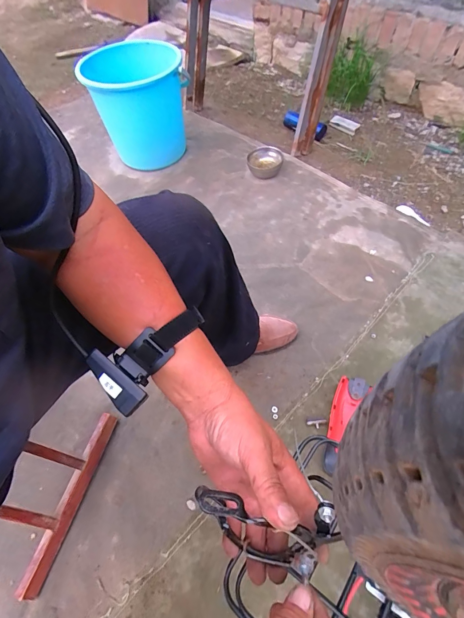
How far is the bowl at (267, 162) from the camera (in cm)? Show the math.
Opposite edges: (246, 162), (283, 162)
Real span ≈ 14.1 cm
Apparent span = 283 − 246 = 37 px
Focal length ≈ 330 px
Distance from the camera = focal length × real span ÷ apparent span = 330 × 14.1 ÷ 37 = 125.8 cm
